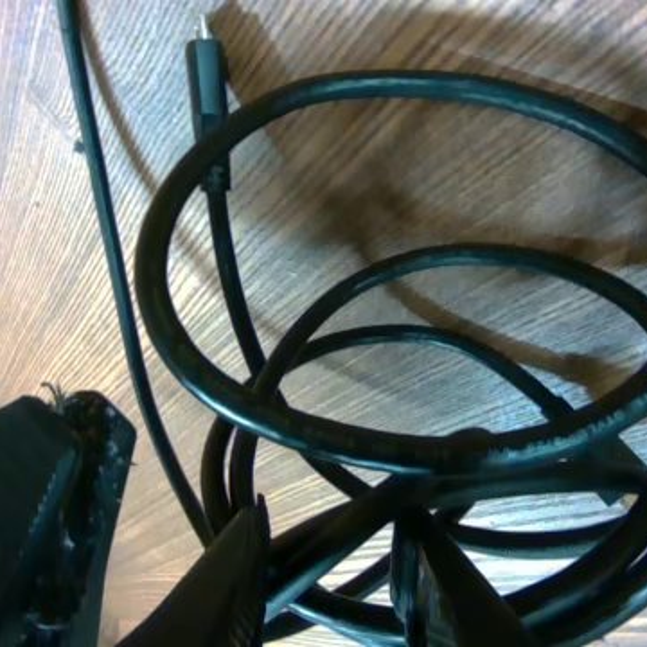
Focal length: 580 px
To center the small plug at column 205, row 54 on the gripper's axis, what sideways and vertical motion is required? 3.5 cm to the left / 7.2 cm up
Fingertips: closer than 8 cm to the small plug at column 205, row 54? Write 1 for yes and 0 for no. 0
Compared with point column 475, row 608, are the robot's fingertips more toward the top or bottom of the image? top
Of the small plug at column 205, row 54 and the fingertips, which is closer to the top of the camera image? the small plug at column 205, row 54
